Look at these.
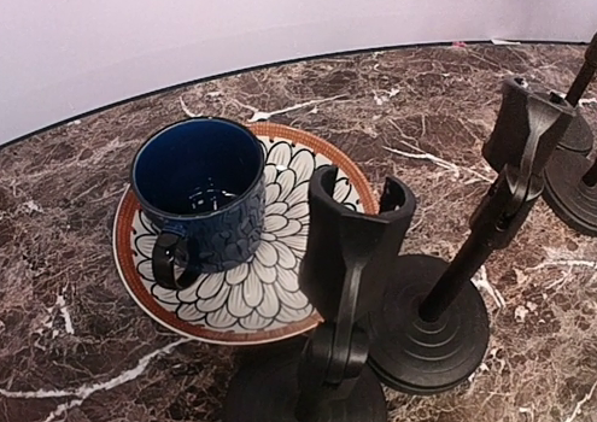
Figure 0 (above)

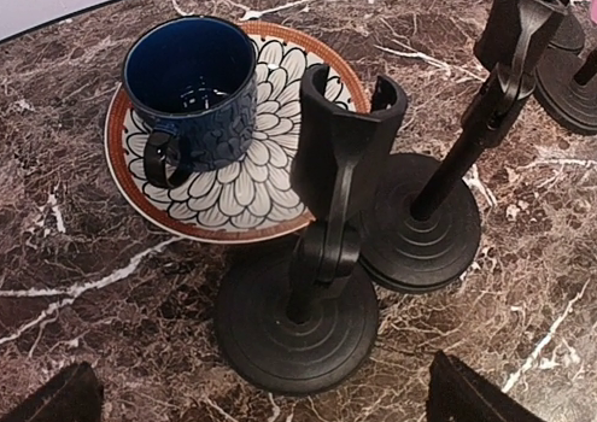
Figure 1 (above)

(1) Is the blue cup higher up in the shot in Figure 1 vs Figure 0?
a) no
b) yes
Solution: b
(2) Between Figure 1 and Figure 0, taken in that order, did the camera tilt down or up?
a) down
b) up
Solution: b
